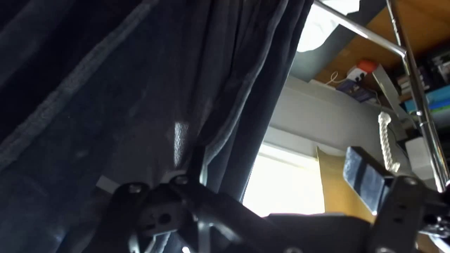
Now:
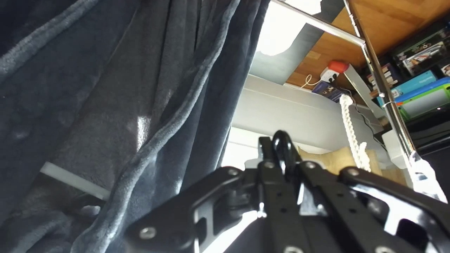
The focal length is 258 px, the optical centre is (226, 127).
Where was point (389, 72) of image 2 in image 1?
[420, 76]
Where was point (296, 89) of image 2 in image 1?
[321, 85]
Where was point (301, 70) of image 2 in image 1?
[328, 67]
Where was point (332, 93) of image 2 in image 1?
[357, 93]
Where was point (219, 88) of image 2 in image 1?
[256, 98]
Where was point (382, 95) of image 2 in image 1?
[420, 112]
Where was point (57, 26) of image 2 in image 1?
[114, 42]
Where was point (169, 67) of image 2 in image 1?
[209, 74]
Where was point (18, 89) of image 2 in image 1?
[80, 108]
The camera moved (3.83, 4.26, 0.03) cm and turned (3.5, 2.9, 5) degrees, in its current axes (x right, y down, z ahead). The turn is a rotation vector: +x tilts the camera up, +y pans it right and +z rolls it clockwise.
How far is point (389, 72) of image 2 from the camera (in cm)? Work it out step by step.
Match in image 1: (420, 76)
Lens distortion: small
With the camera's turn undone = (420, 76) rotated by (-3.5, -2.9, -5) degrees = (394, 78)
Shift in y = 78 - 72 = 6 px, too small to triangulate
Depth by eye ~ 169.6 cm
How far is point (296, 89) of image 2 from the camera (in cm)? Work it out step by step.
Match in image 1: (321, 85)
Lens distortion: small
With the camera's turn undone = (321, 85) rotated by (-3.5, -2.9, -5) degrees = (302, 94)
Shift in x = 302 - 296 = 6 px, too small to triangulate
Depth by eye ~ 195.9 cm
